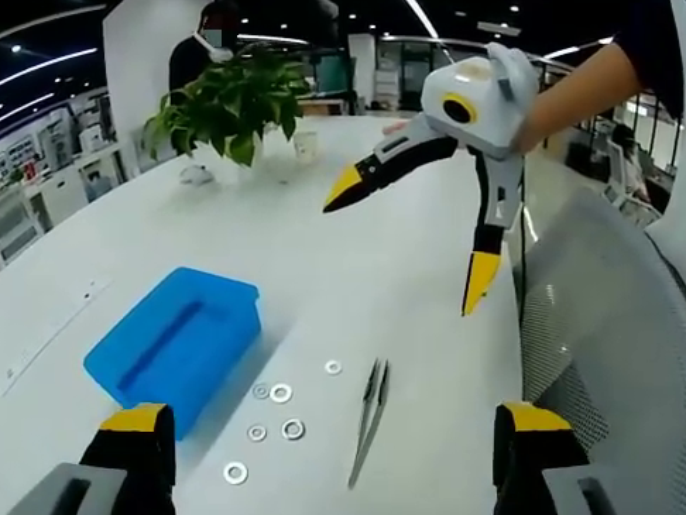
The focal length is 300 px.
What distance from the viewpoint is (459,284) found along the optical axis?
0.359 meters

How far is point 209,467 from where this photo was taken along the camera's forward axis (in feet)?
0.571

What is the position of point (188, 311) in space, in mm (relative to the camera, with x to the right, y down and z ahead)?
(-186, 63, 321)

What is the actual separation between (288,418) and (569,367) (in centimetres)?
28.0

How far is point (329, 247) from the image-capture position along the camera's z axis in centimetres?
43.5

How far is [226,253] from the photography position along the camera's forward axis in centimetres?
43.1

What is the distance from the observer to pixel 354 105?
5.820 feet

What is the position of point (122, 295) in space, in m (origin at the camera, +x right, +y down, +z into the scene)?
(-0.325, 0.051, 0.350)

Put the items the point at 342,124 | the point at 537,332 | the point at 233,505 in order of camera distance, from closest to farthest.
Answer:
the point at 233,505, the point at 537,332, the point at 342,124

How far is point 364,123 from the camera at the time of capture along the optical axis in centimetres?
141.4

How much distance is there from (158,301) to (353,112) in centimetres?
185.3

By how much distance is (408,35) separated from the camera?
494.7 cm

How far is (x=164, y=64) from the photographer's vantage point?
2.259 meters

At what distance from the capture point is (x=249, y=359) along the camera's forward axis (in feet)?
0.889

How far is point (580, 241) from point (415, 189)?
387 mm

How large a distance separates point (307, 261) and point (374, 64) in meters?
6.743

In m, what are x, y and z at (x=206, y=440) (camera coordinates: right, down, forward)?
(-0.112, 0.151, 0.195)

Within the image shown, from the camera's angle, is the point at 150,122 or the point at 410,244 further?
the point at 150,122

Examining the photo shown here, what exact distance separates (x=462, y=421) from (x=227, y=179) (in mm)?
736

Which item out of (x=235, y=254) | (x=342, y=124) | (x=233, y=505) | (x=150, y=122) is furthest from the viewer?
(x=342, y=124)

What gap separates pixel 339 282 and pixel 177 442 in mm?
256

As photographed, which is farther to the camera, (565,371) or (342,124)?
(342,124)

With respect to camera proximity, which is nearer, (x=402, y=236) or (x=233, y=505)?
(x=233, y=505)
